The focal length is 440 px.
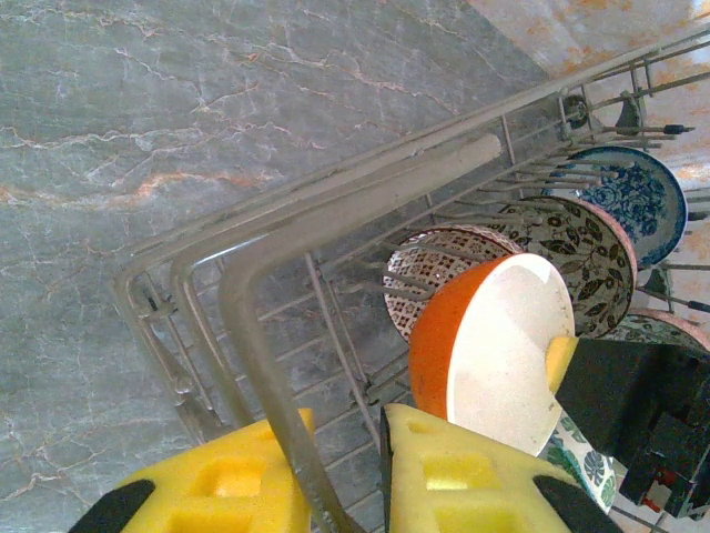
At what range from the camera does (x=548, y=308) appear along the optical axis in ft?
0.797

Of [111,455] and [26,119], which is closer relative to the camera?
[26,119]

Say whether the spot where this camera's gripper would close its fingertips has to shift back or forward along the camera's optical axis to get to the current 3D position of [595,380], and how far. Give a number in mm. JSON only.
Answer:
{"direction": "forward", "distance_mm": 122}

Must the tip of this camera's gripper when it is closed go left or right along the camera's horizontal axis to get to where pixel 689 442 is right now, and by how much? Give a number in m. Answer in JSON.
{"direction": "right", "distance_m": 0.130}

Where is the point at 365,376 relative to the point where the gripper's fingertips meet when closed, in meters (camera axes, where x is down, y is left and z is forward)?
(0.056, -0.012, 0.267)

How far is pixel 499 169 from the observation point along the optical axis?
0.435 metres

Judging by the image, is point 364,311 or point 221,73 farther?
point 364,311

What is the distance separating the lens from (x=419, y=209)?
0.391 m

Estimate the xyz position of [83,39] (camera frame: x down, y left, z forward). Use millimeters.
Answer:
(-134, 157, 255)

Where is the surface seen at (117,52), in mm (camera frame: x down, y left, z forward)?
(-131, 142, 264)

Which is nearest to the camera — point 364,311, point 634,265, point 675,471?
point 675,471

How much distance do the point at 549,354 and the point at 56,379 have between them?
0.285m

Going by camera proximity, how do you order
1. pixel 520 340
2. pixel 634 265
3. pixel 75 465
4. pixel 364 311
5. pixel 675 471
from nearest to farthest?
pixel 675 471
pixel 520 340
pixel 75 465
pixel 634 265
pixel 364 311

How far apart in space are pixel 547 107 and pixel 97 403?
1.632 feet

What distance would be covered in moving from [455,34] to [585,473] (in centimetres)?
39.3

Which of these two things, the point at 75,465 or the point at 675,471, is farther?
the point at 75,465

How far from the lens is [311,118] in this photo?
1.093ft

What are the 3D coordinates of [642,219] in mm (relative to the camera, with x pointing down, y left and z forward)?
(-45, -271, 400)

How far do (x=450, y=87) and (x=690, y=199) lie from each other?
1.574 ft

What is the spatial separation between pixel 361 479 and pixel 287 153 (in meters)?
0.272

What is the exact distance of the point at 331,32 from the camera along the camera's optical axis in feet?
1.114

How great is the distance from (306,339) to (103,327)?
0.455ft

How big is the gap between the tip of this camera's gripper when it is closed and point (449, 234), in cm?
21.4

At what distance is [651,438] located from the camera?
17.8cm

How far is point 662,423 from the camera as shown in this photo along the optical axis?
176 mm

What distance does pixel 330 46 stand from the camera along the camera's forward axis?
1.113ft

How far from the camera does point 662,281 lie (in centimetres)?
47.3
